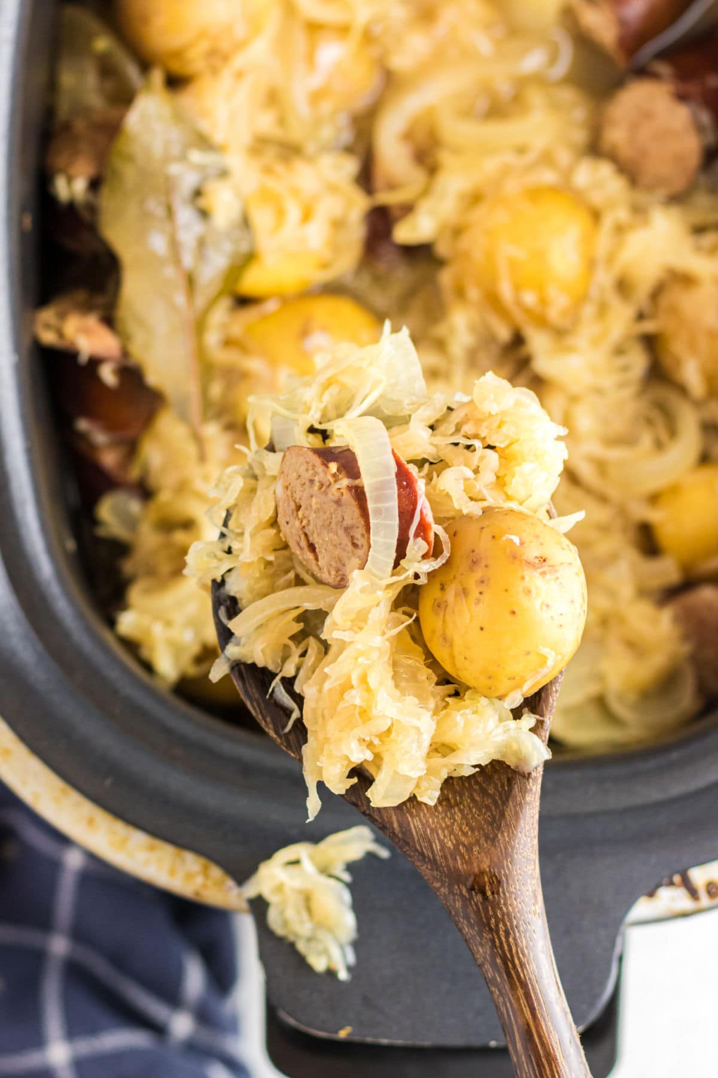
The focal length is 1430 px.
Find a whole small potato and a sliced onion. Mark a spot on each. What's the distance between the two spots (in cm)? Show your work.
Whole small potato: pixel (505, 602), depth ≈ 31.3 cm
Sliced onion: pixel (374, 488), depth ≈ 31.3 cm
Offset across the image ≈ 3.8 cm
Depth offset = 31.3 - 31.3 = 0.0 cm
Distance = √(offset across the image² + depth offset²) = √(3.8² + 0.0²) = 3.8 cm
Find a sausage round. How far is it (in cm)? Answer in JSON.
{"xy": [339, 511], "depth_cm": 31.5}
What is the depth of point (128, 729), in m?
0.414
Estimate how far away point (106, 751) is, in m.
0.409
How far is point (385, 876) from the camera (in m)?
0.397
